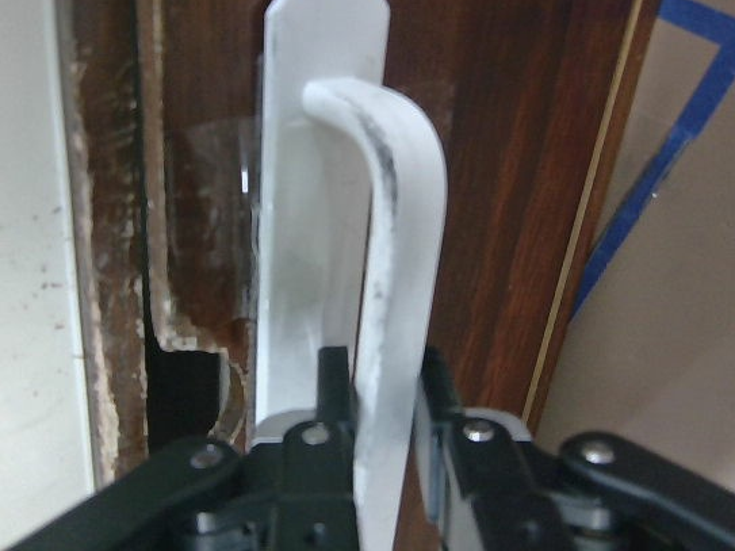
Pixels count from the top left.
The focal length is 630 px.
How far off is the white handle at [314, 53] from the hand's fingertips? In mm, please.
I'd put it at 81 millimetres.
